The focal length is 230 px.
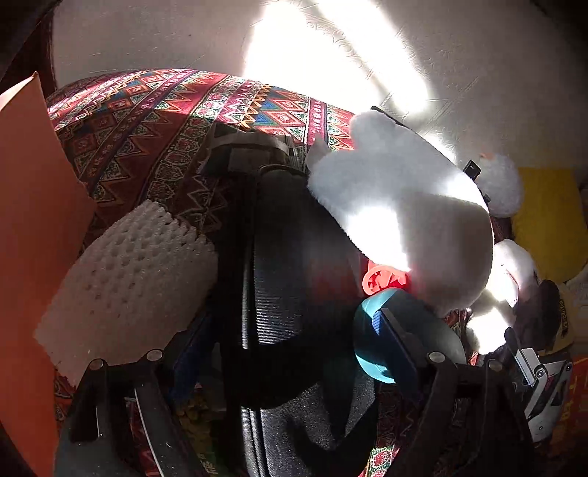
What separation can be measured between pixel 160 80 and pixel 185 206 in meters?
0.250

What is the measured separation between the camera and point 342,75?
1.039ft

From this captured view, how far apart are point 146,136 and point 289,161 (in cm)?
15.1

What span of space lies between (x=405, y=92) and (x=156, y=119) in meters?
0.421

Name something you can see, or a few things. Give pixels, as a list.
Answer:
- yellow cushion (548, 217)
- teal glasses case (401, 334)
- orange box wall (33, 235)
- white plush toy (404, 206)
- white foam net (121, 279)
- black zip case (290, 279)

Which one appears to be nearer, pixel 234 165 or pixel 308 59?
pixel 234 165

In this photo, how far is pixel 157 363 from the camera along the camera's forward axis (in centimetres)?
6.1

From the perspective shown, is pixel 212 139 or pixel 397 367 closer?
pixel 397 367

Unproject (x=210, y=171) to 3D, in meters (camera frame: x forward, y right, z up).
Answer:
(0.180, -0.072, 0.067)

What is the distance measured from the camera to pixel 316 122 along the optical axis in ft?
0.866

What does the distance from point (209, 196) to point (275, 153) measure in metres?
0.066

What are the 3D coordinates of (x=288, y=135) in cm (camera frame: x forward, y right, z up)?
(23.1, -0.5, 12.6)

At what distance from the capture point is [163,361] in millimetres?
63

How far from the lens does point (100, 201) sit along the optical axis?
0.444ft

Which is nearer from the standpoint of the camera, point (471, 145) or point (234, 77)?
point (234, 77)

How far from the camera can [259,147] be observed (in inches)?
6.99

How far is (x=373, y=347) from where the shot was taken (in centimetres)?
10.2

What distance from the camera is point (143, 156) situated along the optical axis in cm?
16.5
